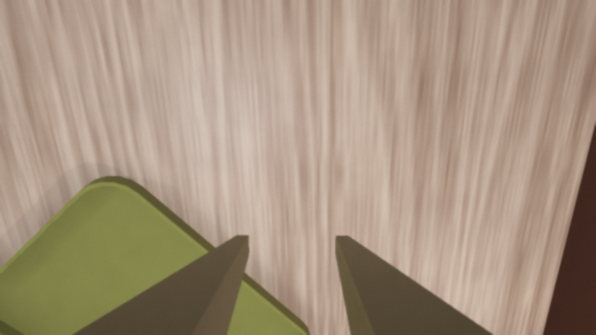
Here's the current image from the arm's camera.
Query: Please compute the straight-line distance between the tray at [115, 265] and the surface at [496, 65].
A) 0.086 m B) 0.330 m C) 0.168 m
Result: B)
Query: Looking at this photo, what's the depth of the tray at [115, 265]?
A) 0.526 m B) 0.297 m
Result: B)
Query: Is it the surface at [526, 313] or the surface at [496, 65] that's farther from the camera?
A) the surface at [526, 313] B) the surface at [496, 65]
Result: A)
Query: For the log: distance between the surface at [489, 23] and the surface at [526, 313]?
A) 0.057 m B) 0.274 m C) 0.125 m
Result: B)
